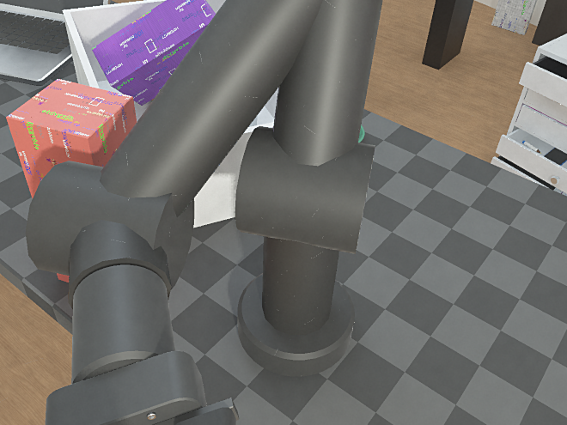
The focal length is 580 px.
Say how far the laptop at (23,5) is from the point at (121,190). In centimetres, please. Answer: 83.8 cm
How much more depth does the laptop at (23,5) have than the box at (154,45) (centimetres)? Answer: 30.8 cm
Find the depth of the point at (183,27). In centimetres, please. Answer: 75.0 cm
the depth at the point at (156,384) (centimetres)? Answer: 30.9 cm
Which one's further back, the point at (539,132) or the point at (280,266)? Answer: the point at (539,132)
